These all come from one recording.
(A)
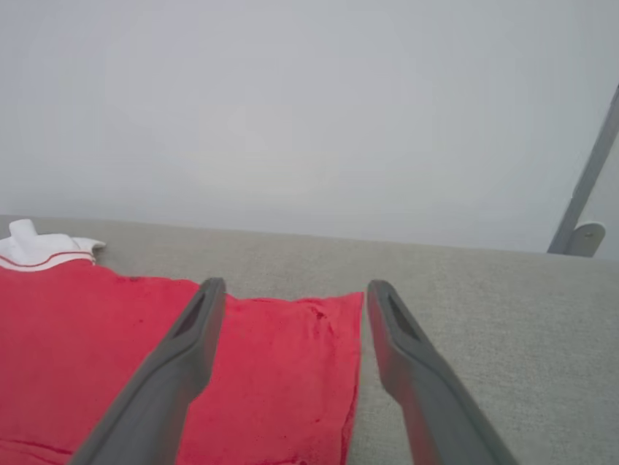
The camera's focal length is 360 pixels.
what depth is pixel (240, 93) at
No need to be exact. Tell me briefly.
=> Roughly 465mm.
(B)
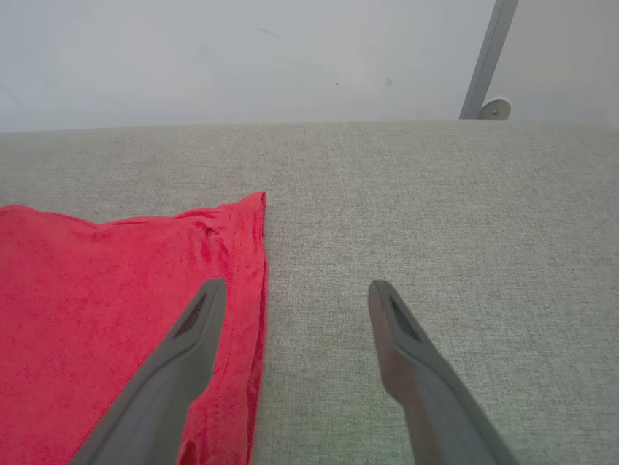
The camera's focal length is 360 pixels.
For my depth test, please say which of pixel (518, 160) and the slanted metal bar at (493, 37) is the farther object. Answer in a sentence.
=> The slanted metal bar at (493, 37) is farther.
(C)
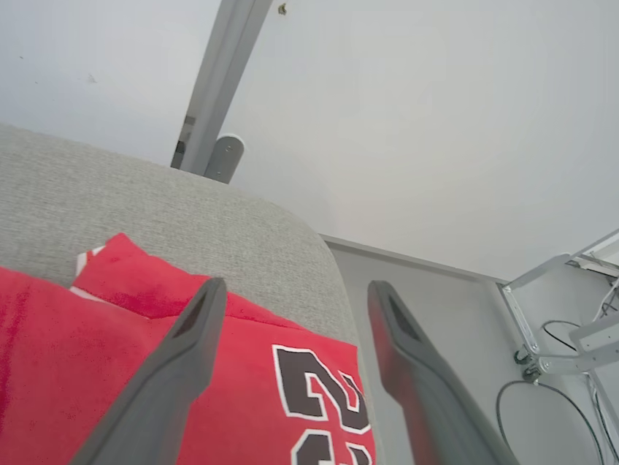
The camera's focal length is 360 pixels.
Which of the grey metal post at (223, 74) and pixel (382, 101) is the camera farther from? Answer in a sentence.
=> Pixel (382, 101) is deeper.
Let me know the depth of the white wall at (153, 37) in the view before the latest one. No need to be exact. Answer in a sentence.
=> I'd say 403mm.
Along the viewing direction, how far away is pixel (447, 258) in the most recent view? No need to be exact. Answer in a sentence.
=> I'd say 882mm.
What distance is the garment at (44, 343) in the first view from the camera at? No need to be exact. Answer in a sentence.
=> Its depth is about 265mm.
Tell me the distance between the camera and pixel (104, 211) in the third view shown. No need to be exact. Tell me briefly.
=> 241mm or so.
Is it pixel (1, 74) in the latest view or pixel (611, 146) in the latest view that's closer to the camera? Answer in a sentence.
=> It's pixel (1, 74) in the latest view.
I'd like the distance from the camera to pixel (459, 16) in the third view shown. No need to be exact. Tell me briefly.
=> About 452mm.
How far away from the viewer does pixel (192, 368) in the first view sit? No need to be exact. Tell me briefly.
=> Close to 76mm.
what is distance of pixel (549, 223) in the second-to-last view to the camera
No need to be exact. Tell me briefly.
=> Looks like 221mm.
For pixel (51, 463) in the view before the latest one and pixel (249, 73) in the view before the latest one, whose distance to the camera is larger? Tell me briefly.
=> Farther: pixel (249, 73) in the view before the latest one
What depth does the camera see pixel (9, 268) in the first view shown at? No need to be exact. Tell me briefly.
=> Approximately 343mm.
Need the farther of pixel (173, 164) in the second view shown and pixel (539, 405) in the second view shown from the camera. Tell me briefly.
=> pixel (173, 164) in the second view shown
